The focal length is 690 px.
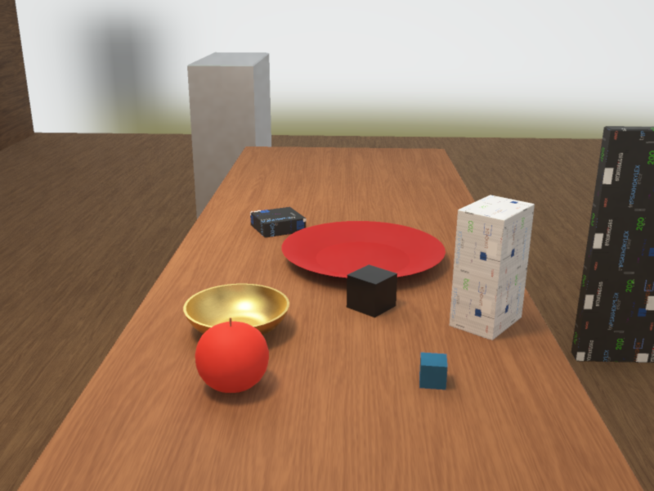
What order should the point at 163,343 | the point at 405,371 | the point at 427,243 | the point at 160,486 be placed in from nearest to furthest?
1. the point at 160,486
2. the point at 405,371
3. the point at 163,343
4. the point at 427,243

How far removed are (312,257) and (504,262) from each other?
0.372 meters

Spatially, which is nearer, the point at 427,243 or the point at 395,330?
the point at 395,330

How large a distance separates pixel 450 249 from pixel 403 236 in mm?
83

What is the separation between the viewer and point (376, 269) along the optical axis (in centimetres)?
96.8

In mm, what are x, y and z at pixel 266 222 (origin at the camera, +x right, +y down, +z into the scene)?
(-107, -40, 1229)

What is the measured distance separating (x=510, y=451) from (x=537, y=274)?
7.473 ft

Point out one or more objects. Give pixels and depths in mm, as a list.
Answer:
- cube (433, 371): 763 mm
- plate (362, 248): 1177 mm
- box (277, 222): 1235 mm

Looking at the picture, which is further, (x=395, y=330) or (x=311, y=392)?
(x=395, y=330)

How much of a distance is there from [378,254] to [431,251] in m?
0.087

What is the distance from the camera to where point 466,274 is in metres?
0.876

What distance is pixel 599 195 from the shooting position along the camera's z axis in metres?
1.992

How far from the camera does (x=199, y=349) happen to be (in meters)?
0.742

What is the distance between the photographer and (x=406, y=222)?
4.326 feet

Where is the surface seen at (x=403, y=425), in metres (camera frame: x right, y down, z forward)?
(0.079, 0.185, 0.707)

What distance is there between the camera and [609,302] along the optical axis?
209.8 centimetres

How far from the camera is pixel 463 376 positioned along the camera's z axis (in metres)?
0.796

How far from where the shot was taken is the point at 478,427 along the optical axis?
0.704 meters
